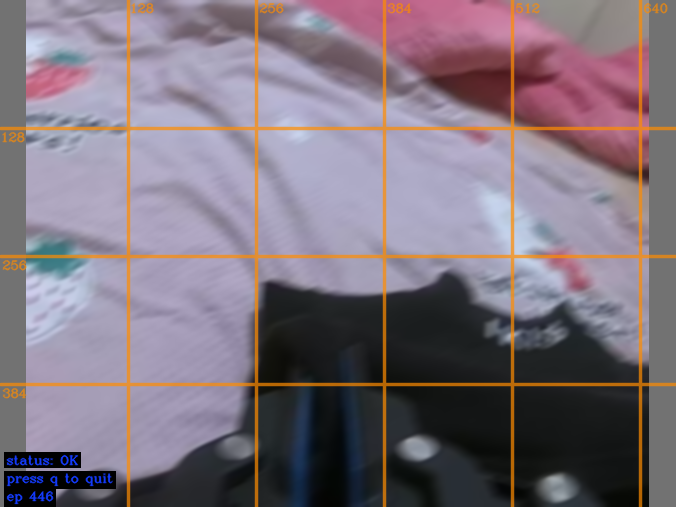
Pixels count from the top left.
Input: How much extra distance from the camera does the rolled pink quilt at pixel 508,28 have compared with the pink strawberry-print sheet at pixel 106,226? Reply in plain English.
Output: Along the optical axis, the rolled pink quilt at pixel 508,28 is offset behind the pink strawberry-print sheet at pixel 106,226 by 21 inches.
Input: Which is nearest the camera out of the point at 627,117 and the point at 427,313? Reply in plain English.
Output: For the point at 627,117 versus the point at 427,313, closer to the camera is the point at 427,313.
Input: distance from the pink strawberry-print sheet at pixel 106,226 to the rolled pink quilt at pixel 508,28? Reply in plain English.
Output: The distance from the pink strawberry-print sheet at pixel 106,226 to the rolled pink quilt at pixel 508,28 is 33 inches.
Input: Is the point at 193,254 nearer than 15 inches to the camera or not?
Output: Yep
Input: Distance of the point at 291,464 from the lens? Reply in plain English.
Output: From where the picture was taken, the point at 291,464 is about 3 inches away.
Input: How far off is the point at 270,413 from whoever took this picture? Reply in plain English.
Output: The camera's distance to the point at 270,413 comes out to 4 inches.
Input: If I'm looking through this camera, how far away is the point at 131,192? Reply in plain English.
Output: From the look of it, the point at 131,192 is 11 inches from the camera.
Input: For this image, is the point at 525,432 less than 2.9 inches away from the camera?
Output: Nope
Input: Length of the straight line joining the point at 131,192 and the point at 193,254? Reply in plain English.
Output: The direct distance between the point at 131,192 and the point at 193,254 works out to 3 inches.
